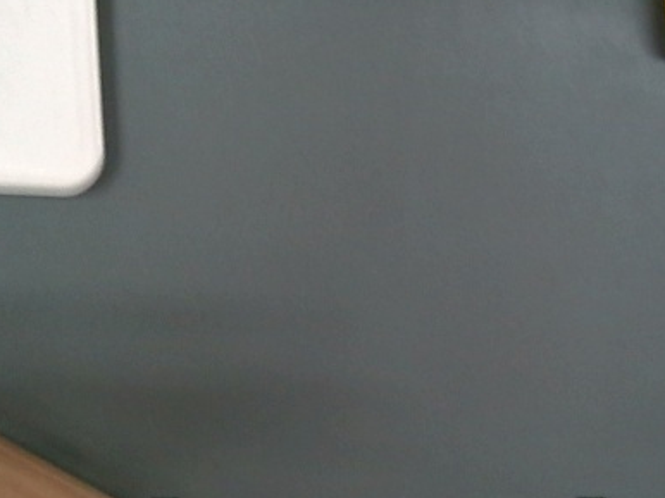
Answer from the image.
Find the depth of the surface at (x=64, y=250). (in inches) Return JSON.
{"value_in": 22}
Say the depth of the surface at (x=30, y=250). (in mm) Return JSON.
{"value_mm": 557}
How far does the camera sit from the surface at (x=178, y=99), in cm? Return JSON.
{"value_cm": 52}
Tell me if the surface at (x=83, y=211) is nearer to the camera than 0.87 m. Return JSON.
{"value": true}
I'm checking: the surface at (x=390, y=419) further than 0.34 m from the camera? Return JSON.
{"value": true}
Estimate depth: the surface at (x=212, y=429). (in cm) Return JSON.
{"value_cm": 57}
